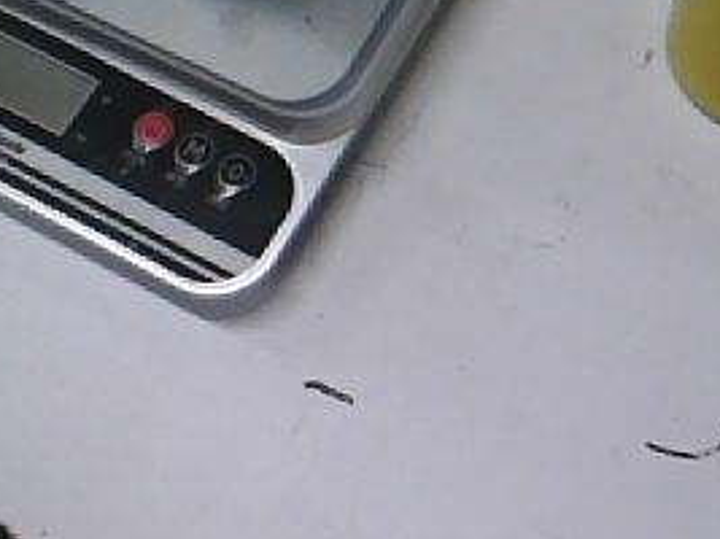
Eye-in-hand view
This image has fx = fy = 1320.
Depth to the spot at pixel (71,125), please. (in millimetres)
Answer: Roughly 397 mm from the viewpoint.
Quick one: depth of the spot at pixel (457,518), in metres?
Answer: Approximately 0.371 m.
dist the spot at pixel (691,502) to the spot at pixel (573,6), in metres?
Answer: Best guess: 0.163 m.
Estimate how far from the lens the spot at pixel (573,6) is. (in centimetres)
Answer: Around 43.0 cm.
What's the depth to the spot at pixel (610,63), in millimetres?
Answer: Approximately 421 mm.
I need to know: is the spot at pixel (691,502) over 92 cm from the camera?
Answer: Nope.
